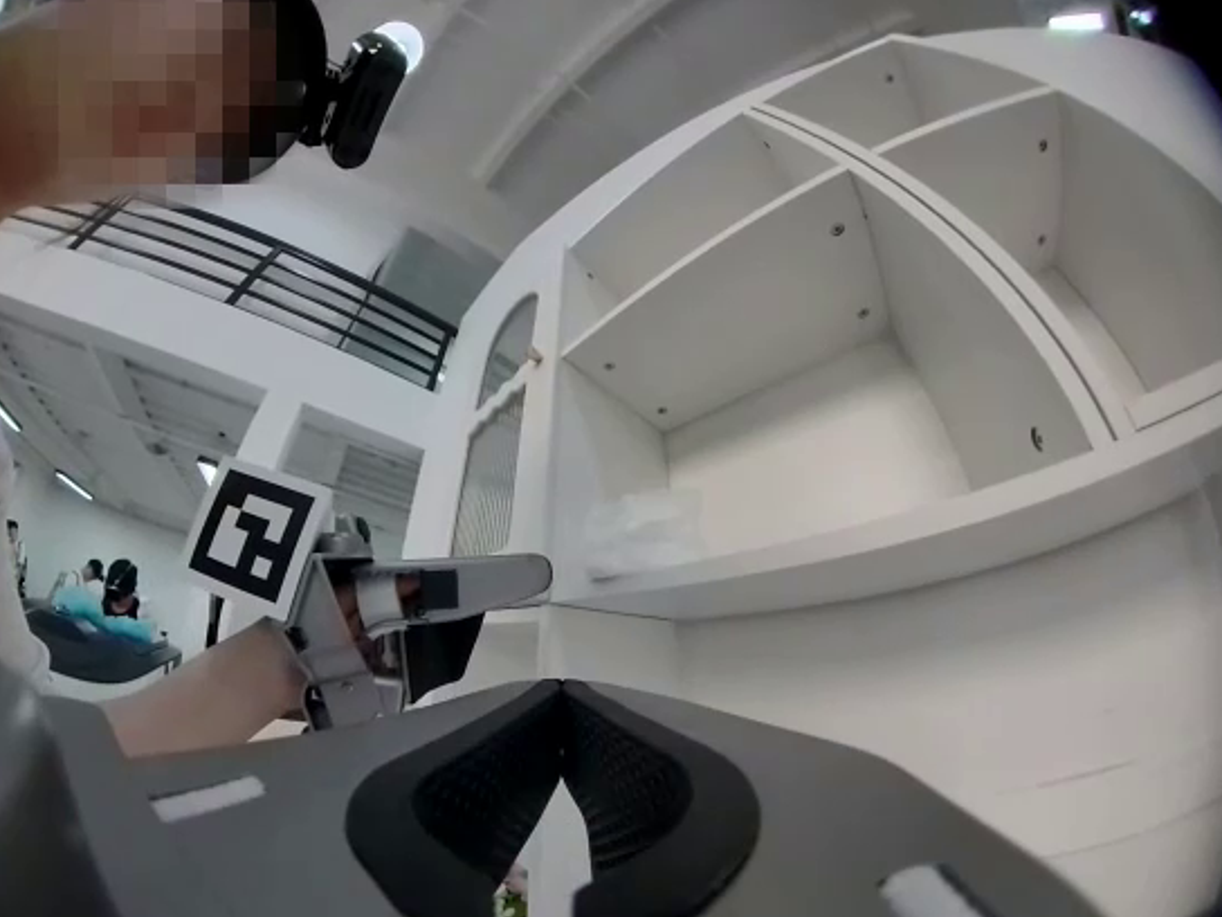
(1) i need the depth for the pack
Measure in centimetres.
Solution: 25.3 centimeters.
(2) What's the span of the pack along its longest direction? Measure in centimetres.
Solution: 8.6 centimeters.
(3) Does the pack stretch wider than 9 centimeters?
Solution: No.
